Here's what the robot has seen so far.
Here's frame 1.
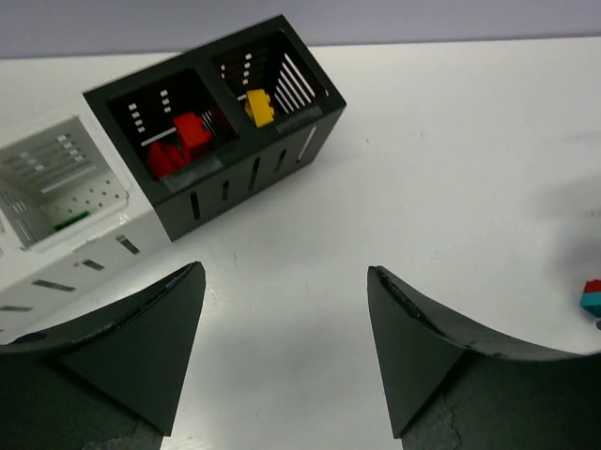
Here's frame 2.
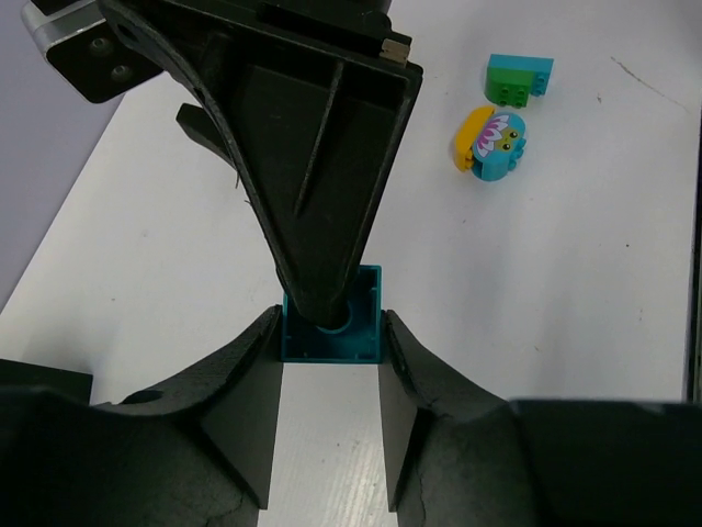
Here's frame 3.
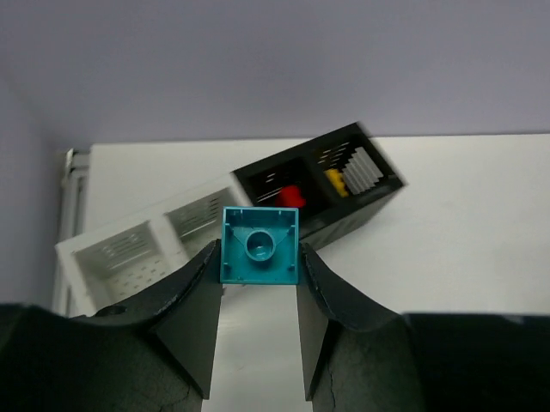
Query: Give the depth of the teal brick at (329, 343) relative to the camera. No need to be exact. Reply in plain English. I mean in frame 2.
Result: 14 cm, roughly.
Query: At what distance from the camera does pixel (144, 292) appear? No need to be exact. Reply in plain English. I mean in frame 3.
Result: Its depth is about 9 cm.
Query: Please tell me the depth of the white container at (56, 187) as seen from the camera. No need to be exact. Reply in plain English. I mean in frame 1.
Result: About 34 cm.
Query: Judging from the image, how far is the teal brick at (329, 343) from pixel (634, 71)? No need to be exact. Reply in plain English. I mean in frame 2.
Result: I get 49 cm.
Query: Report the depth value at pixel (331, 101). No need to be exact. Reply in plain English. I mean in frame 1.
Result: Approximately 33 cm.
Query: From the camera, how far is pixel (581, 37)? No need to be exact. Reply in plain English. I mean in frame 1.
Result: 62 cm, roughly.
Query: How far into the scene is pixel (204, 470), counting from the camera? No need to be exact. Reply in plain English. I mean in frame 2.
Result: The depth is 7 cm.
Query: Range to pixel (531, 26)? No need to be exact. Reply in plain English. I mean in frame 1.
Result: It's 57 cm away.
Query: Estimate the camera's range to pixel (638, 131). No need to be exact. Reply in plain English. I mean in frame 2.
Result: Approximately 42 cm.
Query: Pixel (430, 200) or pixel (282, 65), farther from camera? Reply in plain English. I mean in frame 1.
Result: Probably pixel (430, 200).
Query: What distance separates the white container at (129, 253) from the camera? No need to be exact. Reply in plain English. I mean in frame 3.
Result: Maybe 38 cm.
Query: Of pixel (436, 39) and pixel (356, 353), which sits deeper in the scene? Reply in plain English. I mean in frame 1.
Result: Pixel (436, 39) lies farther out.
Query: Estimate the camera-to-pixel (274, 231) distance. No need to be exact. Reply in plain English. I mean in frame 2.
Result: Pixel (274, 231) sits about 13 cm away.
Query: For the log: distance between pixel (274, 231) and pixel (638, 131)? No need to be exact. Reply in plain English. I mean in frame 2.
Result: roughly 44 cm
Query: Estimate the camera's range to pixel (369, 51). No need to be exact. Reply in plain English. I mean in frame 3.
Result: Roughly 44 cm.
